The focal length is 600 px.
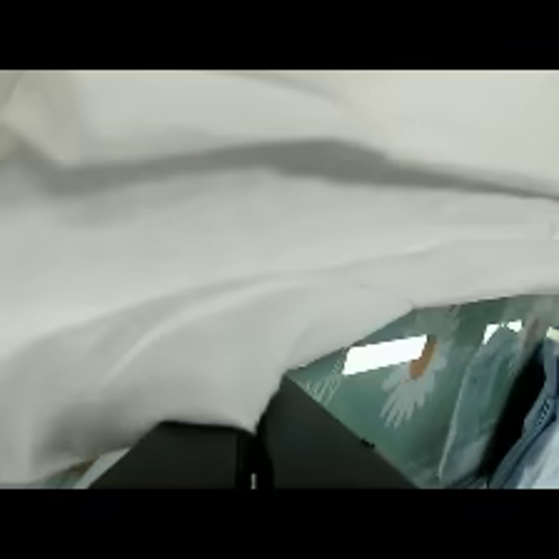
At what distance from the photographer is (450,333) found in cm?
52.2

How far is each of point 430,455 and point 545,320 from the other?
27.4 cm

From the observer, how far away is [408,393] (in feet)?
1.63

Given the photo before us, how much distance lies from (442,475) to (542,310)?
238 millimetres

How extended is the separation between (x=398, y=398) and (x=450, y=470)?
0.24m

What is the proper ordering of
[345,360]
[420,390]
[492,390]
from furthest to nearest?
[492,390] > [420,390] > [345,360]

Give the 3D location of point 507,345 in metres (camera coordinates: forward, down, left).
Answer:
(0.668, 0.063, -0.276)

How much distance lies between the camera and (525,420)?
781mm

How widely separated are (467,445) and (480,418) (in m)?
0.04

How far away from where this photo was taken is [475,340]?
58.0 centimetres

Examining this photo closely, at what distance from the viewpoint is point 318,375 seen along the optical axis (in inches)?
14.64

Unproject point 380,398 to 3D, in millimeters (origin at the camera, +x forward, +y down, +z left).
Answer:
(458, 83, -92)

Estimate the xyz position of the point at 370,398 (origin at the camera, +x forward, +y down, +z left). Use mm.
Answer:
(445, 81, -82)

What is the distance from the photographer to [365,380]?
16.85 inches

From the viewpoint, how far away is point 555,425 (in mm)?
756

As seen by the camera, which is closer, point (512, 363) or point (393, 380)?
point (393, 380)

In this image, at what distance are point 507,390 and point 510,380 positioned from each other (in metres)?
0.01

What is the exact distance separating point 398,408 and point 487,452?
0.36 meters

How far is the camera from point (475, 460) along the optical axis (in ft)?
2.44

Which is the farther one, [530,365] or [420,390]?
[530,365]

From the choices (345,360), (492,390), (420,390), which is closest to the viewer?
(345,360)

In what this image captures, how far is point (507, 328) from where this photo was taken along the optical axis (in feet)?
2.11
